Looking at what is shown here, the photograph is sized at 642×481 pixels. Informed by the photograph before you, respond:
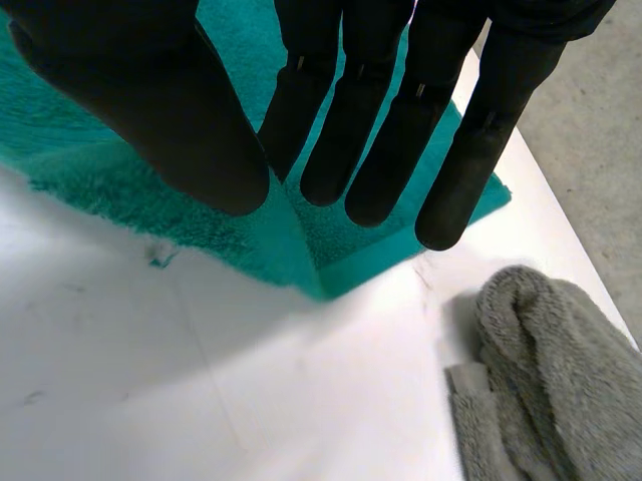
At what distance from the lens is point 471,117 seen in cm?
11.9

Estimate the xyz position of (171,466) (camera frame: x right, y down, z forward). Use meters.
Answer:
(-0.048, 0.076, 0.129)

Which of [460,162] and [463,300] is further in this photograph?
[463,300]

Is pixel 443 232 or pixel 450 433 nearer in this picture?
pixel 443 232

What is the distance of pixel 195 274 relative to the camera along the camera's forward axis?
16.1cm

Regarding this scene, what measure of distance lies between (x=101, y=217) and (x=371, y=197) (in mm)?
100

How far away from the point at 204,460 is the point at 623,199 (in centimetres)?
56.3

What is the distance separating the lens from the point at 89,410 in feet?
0.400

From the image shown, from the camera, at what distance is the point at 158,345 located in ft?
0.465

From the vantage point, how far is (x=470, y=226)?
32.7 cm

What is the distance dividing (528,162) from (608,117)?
101mm

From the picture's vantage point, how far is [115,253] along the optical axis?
14.5 centimetres

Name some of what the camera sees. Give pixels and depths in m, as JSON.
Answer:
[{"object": "cloth", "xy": [330, 251], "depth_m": 0.215}]

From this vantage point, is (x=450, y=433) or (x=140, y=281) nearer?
(x=140, y=281)

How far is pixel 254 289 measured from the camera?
0.576 feet

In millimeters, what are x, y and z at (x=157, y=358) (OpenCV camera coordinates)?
(-57, 43, 140)

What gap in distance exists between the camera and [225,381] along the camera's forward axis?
15.1 cm
